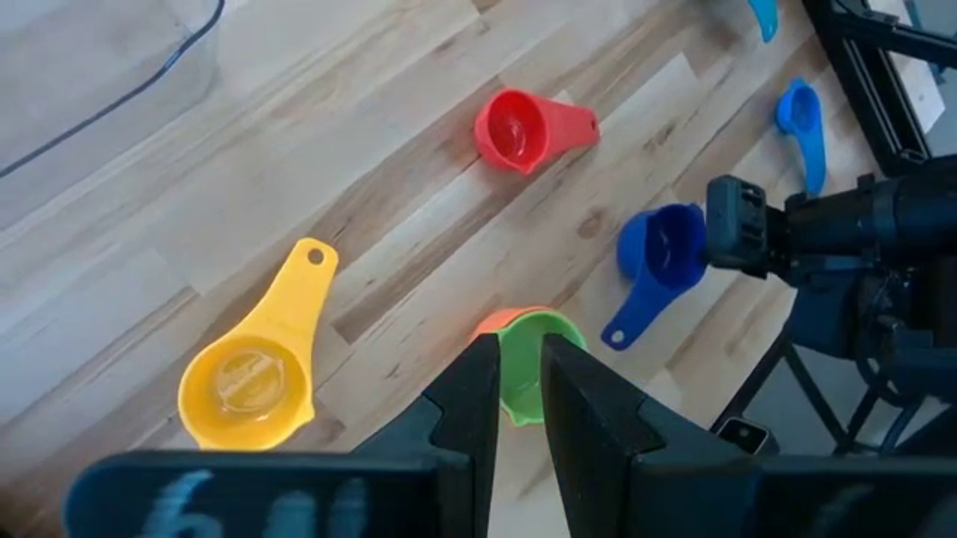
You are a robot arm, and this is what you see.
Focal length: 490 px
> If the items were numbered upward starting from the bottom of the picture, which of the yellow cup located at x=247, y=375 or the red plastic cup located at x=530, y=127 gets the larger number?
the red plastic cup
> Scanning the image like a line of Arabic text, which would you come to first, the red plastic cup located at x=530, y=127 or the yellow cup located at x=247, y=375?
the red plastic cup
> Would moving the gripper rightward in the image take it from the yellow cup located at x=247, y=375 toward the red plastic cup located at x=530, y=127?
yes
